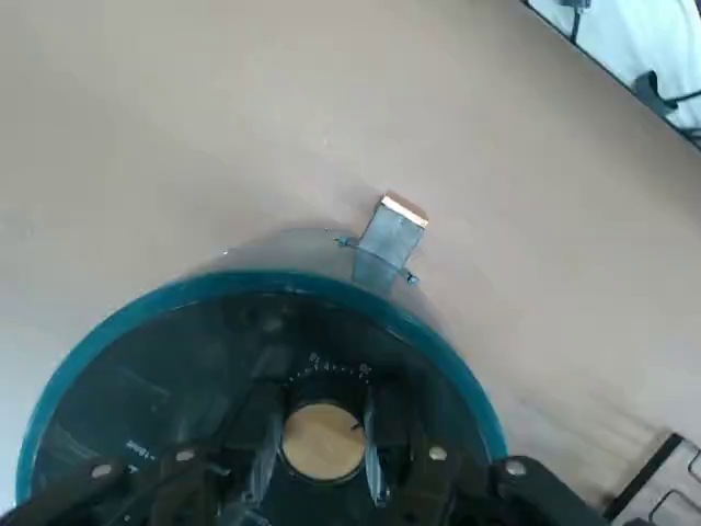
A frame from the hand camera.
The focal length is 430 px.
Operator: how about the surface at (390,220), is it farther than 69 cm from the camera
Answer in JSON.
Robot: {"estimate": false}
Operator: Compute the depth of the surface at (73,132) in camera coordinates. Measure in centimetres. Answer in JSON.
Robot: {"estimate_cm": 41.2}
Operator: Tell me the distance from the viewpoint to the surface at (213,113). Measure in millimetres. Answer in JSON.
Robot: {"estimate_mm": 410}
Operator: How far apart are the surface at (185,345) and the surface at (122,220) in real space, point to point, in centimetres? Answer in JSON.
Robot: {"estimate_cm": 31.5}
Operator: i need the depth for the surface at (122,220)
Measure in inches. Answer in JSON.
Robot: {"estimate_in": 16.6}
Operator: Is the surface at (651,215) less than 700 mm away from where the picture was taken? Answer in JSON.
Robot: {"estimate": true}
